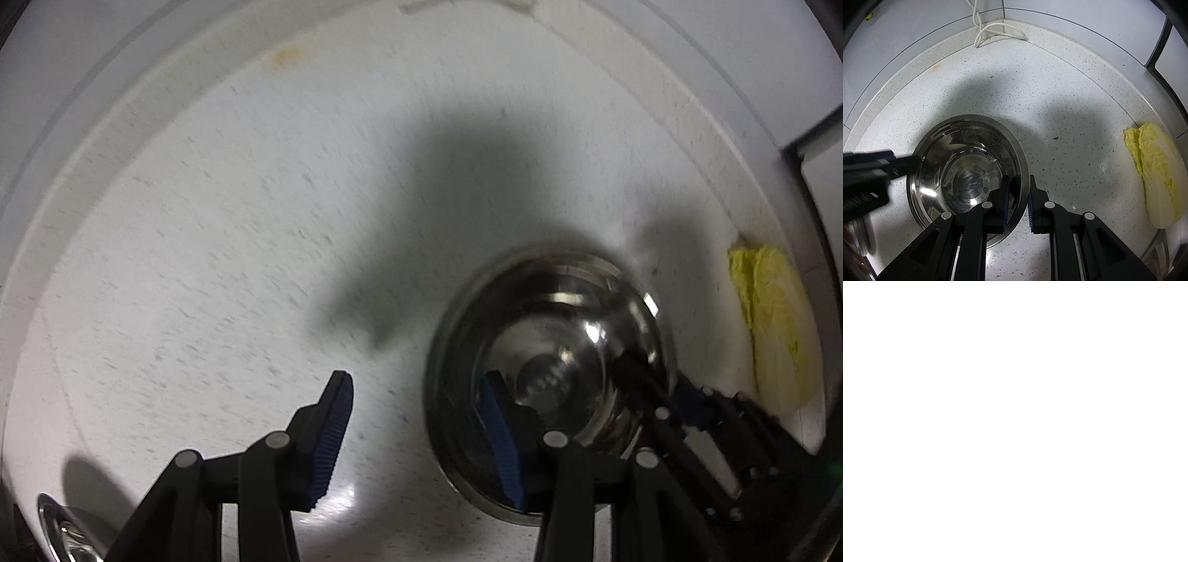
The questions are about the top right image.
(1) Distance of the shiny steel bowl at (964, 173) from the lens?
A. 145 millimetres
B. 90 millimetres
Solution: A
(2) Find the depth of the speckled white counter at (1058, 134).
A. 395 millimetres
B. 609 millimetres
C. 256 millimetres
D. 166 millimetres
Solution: D
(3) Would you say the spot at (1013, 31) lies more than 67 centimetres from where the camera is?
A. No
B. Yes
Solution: A
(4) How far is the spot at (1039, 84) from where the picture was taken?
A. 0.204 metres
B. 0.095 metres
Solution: A
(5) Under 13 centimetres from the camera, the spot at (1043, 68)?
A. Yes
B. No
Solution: B
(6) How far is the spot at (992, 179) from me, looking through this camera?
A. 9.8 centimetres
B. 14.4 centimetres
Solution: B
